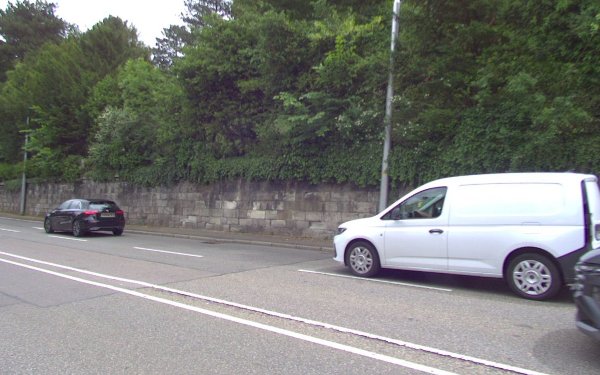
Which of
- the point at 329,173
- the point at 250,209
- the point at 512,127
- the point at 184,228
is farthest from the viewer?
the point at 184,228

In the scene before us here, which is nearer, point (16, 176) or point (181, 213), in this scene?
point (181, 213)

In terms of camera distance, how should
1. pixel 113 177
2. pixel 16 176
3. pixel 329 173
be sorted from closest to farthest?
pixel 329 173
pixel 113 177
pixel 16 176

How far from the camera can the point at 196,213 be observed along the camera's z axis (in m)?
18.0

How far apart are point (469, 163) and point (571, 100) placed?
2.43 metres

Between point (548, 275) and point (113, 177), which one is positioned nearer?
point (548, 275)

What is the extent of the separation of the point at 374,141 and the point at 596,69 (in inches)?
210

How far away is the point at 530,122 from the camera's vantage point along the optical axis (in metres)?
10.3

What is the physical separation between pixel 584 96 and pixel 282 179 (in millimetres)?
8474

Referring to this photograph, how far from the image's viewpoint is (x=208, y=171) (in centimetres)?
1736

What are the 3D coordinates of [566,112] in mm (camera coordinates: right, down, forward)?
(5499, -1512, 9656)

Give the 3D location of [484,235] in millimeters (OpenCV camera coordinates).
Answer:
(2737, 693, 6900)

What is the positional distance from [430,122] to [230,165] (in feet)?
25.8

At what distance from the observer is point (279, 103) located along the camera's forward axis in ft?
43.9

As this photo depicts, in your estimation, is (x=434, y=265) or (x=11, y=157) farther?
(x=11, y=157)

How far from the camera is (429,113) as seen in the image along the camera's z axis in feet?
40.6

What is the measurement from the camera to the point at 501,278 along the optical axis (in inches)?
264

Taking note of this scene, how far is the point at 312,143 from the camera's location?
13842 mm

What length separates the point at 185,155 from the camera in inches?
717

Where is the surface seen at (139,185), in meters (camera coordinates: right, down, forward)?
(-7.39, -0.09, 20.26)

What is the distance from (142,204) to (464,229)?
16.6 meters

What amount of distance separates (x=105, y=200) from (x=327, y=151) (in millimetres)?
14256

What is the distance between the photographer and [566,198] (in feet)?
21.0
